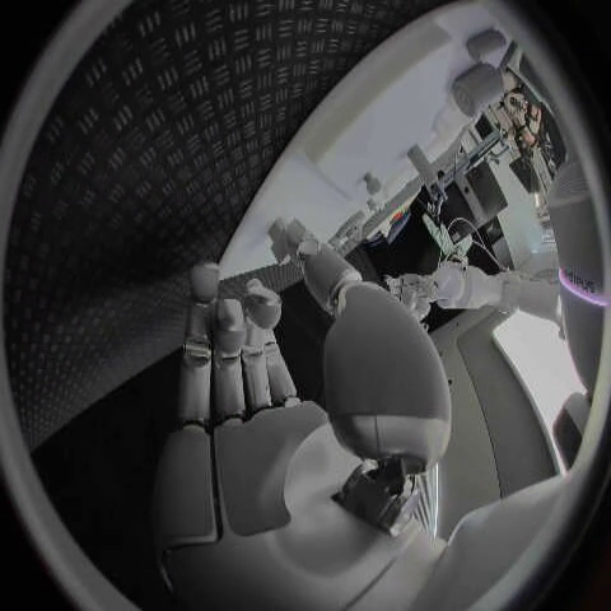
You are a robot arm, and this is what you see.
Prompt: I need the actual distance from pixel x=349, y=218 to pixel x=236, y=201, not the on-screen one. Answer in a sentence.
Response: The Euclidean distance from pixel x=349, y=218 to pixel x=236, y=201 measures 218mm.

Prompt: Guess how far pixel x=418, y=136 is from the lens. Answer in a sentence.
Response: Pixel x=418, y=136 has a depth from the camera of 109mm.

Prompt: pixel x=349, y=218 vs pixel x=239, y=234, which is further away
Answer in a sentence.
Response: Measured from the camera, the farther of pixel x=349, y=218 and pixel x=239, y=234 is pixel x=349, y=218.

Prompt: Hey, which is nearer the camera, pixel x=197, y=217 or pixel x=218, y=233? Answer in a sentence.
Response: Of pixel x=218, y=233 and pixel x=197, y=217, the one nearer the lens is pixel x=197, y=217.

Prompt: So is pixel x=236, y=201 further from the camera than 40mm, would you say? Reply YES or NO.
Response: YES

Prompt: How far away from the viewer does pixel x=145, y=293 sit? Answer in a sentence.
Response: Seen from the camera, pixel x=145, y=293 lies at a depth of 88mm.

